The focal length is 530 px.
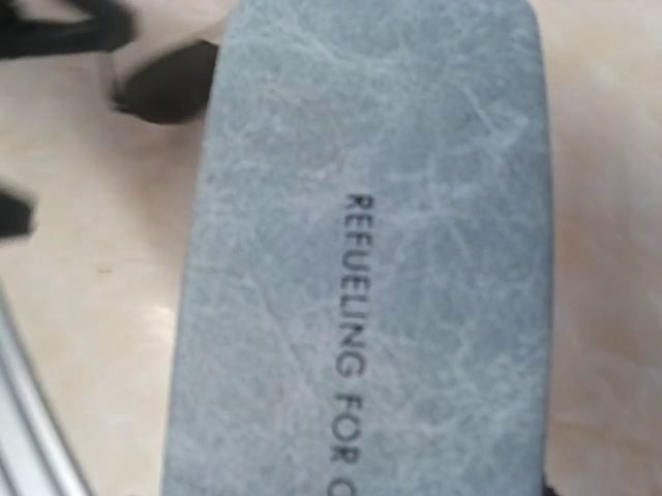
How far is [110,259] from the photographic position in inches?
10.99

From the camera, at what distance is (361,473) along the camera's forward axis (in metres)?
0.078

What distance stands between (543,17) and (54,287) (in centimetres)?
31.2

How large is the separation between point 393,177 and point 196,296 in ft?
0.134

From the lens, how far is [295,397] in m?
0.083

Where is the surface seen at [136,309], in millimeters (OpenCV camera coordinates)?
(-99, 32, 266)

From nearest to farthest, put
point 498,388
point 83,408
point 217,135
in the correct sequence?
point 498,388 < point 217,135 < point 83,408

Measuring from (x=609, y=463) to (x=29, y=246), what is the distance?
329 mm

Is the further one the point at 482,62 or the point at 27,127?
the point at 27,127

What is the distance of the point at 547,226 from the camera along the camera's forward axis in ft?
0.284

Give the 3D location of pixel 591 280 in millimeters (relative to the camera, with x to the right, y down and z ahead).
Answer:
(116, 14, 216)

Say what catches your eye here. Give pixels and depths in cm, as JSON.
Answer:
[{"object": "case", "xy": [372, 258], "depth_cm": 8.7}]

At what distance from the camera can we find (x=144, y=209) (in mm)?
283

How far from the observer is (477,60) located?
3.75 inches

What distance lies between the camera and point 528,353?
0.080 m

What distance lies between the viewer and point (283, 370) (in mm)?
85

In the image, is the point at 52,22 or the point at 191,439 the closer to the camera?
the point at 191,439

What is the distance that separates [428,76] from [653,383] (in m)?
0.180
